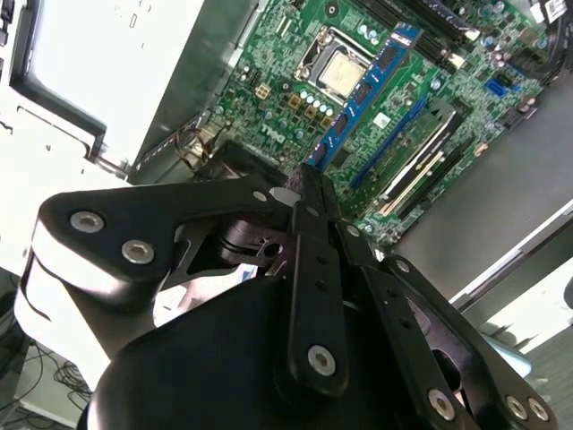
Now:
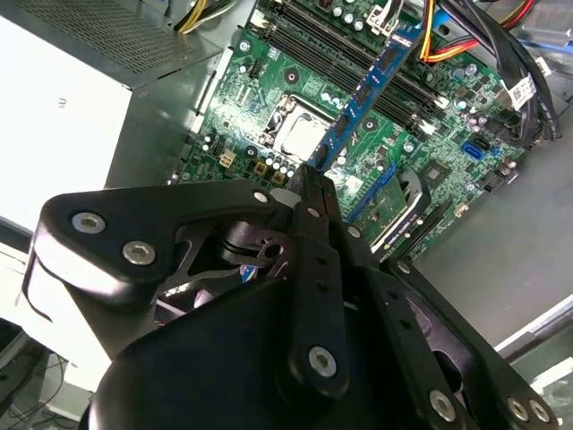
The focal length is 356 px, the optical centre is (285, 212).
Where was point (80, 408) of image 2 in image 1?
[59, 406]
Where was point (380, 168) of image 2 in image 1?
[409, 104]
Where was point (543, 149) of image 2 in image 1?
[561, 86]
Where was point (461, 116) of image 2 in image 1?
[486, 53]
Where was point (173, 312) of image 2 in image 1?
hidden
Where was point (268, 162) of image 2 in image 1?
[302, 95]
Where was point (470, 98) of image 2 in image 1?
[495, 36]
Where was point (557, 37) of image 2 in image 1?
out of view
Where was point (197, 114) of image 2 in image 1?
[236, 47]
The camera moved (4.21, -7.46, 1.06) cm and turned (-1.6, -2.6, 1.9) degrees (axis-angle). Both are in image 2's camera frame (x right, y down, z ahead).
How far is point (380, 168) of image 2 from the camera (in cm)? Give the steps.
In image 1: (409, 104)
Lens distortion: small
Without the rotation = (409, 104) rotated by (1.6, 2.6, -1.9) degrees = (425, 87)
Parallax in y = 87 - 168 = -81 px
Pixels from centre = 87 - 212 = -125 px
Depth = (focal length × move down - pixels from centre × move ahead) / parallax = (356 × (-7.46) - (-125) × 1.06) / (-81) = (-2655.76 - (-132.5)) / (-81) = -2523.26 / (-81) = 31.2 cm
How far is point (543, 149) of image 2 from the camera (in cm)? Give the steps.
In image 1: (561, 86)
Lens distortion: small
Without the rotation = (561, 86) rotated by (1.6, 2.6, -1.9) degrees = (586, 60)
Parallax in y = 60 - 149 = -89 px
Pixels from centre = 60 - 212 = -152 px
Depth = (focal length × move down - pixels from centre × move ahead) / parallax = (356 × (-7.46) - (-152) × 1.06) / (-89) = (-2655.76 - (-161.12)) / (-89) = -2494.64 / (-89) = 28.0 cm
